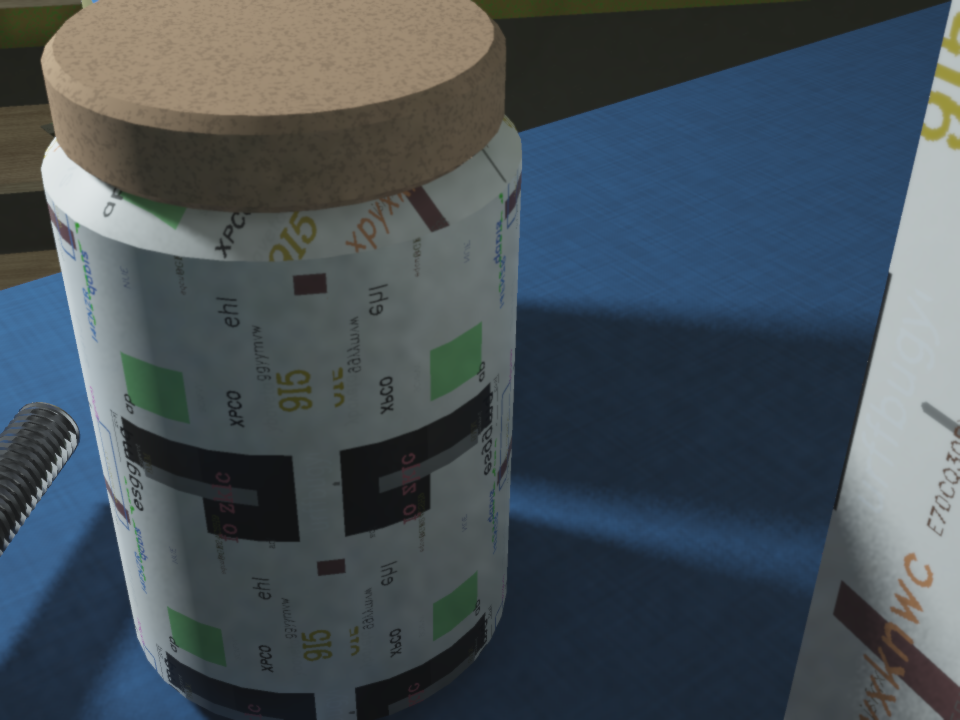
depth of the jar located at column 295, row 335
About 181 millimetres.
Answer this for the image: the spot at column 922, row 45 closer to the camera than the spot at column 913, row 505? (yes/no)
No.
What is the depth value of the spot at column 290, row 24?
About 197 millimetres.
What's the straight distance from the spot at column 400, row 427 over to the jar located at column 295, row 335?
About 26 millimetres.
I'm checking: the spot at column 58, row 581 further than 100 millimetres from the camera? (yes/no)
Yes.
